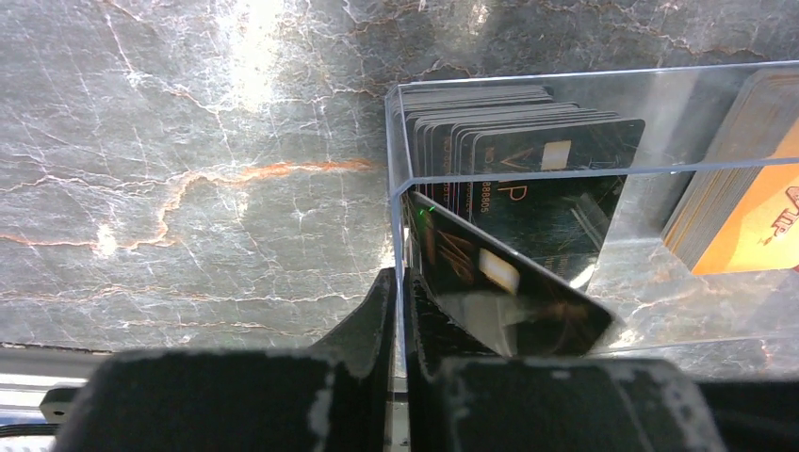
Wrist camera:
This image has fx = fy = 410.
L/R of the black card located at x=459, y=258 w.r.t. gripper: right
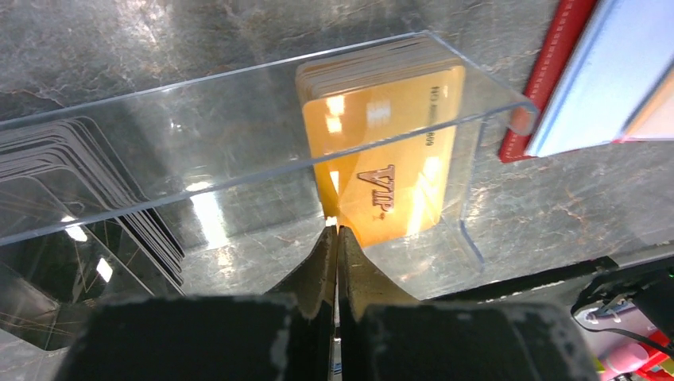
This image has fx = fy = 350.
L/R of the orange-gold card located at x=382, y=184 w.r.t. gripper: right
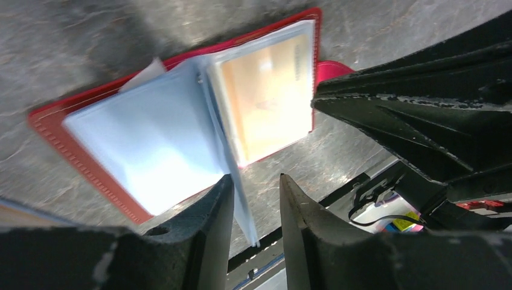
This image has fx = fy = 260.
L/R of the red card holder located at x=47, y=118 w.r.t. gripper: left
